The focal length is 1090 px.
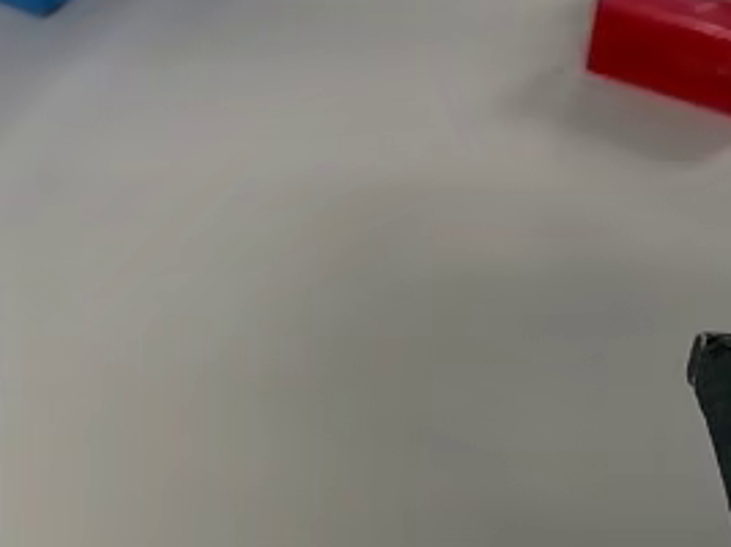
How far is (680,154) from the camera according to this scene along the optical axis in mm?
177

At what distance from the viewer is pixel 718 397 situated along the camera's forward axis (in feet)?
0.334

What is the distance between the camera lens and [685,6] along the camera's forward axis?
181mm

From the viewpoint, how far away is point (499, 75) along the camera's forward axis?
18.6cm

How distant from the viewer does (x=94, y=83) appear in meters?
0.192

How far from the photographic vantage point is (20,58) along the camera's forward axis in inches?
7.87

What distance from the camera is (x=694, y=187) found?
0.568 feet
